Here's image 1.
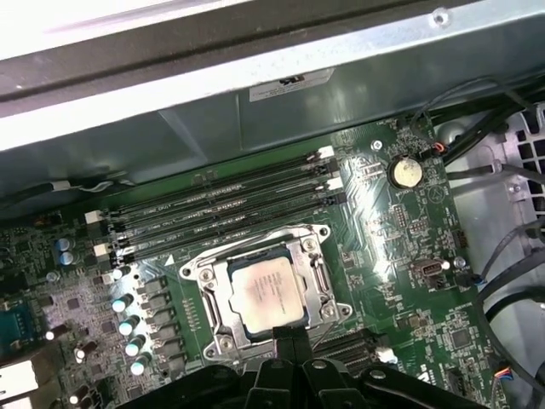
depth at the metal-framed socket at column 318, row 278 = 22 centimetres
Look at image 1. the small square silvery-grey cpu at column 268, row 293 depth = 22 centimetres
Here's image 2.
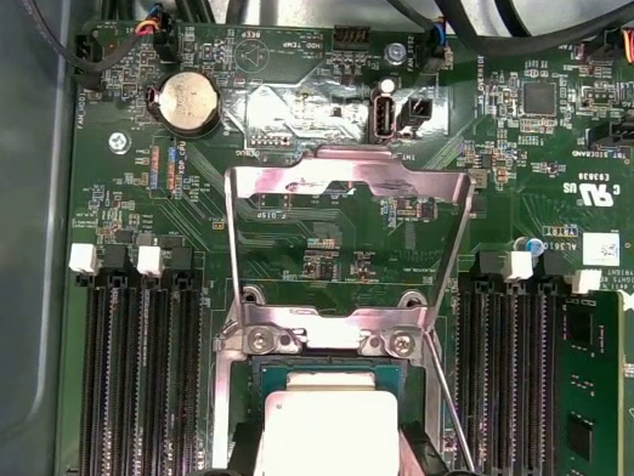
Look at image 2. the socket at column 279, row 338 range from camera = 16 centimetres
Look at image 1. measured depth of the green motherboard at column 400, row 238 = 23 centimetres
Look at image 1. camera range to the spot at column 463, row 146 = 24 centimetres
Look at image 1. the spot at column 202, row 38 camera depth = 7 centimetres
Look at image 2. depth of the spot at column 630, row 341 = 17 centimetres
